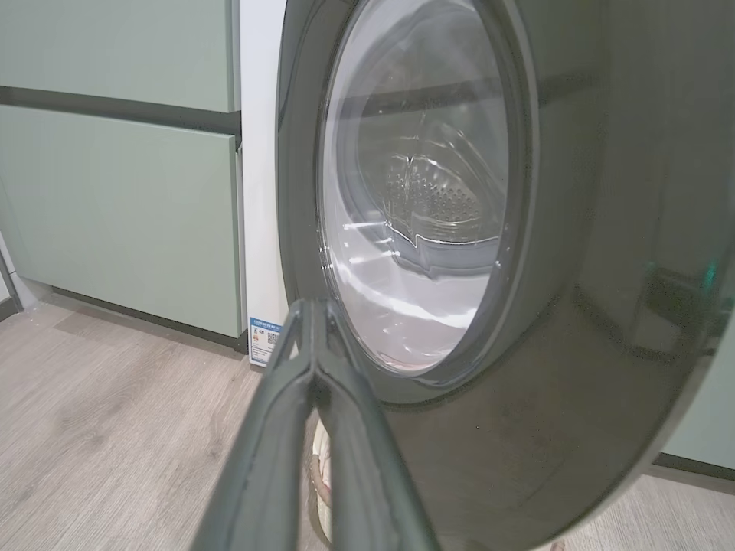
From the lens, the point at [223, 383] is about 73.8 cm away.
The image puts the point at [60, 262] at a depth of 71.3 cm.
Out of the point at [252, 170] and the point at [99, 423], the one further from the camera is the point at [99, 423].
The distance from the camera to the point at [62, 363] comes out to 71.2 cm.
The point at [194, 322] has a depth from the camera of 72.1 cm.
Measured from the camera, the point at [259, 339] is 70.2 cm away.
